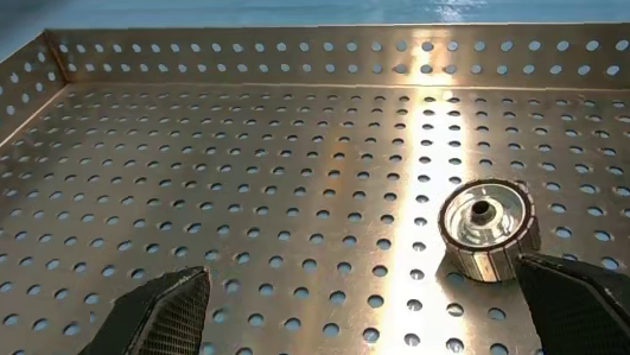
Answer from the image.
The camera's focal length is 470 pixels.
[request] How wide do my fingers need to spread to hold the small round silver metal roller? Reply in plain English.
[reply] My estimate is 0.035 metres.
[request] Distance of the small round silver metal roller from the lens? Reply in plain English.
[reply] Its depth is about 0.182 metres.
